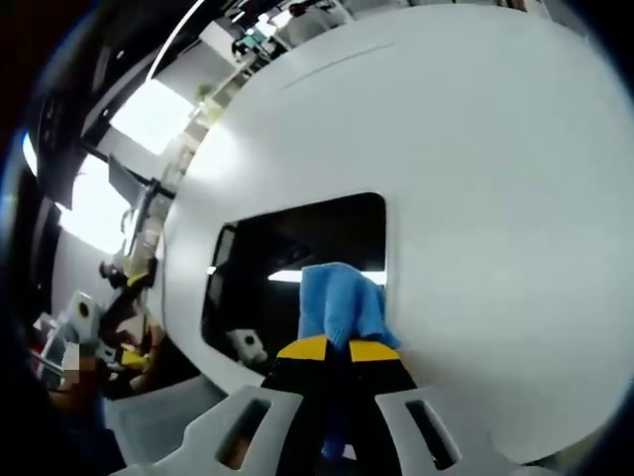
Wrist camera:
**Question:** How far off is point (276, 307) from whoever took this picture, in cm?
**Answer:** about 16.7 centimetres

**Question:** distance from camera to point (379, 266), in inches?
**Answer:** about 5.3 inches

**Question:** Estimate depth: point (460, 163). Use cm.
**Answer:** about 13.0 centimetres

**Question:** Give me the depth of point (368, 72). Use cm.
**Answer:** about 24.1 centimetres

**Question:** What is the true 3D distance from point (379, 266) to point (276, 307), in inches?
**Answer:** about 3.7 inches

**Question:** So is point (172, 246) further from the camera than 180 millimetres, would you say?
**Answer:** yep

